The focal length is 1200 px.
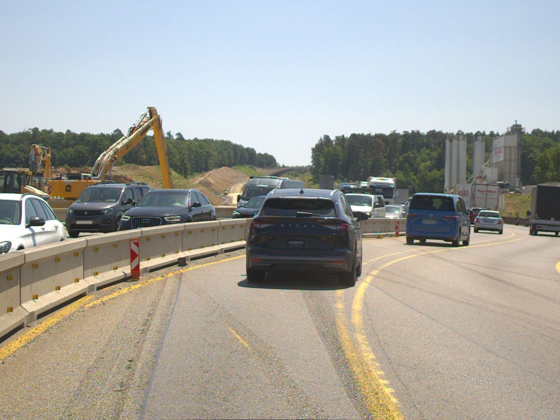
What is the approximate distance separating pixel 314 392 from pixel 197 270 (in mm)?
13554

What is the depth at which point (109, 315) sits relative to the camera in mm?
14415

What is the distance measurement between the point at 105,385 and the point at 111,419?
4.78 feet

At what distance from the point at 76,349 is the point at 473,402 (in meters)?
4.07

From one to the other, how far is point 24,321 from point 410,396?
5.03 meters

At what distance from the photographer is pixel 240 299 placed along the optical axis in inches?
663

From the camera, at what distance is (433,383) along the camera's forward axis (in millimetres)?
9784

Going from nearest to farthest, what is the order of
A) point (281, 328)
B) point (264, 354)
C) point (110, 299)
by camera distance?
point (264, 354) → point (281, 328) → point (110, 299)

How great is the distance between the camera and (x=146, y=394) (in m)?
8.92

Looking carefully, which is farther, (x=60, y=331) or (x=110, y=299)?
(x=110, y=299)

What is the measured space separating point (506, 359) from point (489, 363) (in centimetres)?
44

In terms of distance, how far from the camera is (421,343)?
41.1 ft

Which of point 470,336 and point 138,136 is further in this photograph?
point 138,136

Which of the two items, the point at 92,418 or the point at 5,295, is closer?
the point at 92,418

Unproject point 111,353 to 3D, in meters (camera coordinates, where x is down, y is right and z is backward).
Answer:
(1.31, -1.55, -10.98)

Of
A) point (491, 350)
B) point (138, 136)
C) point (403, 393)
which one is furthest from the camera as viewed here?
point (138, 136)

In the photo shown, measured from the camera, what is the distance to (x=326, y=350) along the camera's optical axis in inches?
468

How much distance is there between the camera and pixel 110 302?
15.9 metres

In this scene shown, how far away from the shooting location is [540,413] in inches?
337

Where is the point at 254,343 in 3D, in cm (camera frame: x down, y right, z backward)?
(133, -25, -1201)

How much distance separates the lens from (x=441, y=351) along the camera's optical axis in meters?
11.8

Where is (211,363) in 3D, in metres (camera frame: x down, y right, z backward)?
(1.36, -0.61, -10.73)

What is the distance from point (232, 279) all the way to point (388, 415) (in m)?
12.4
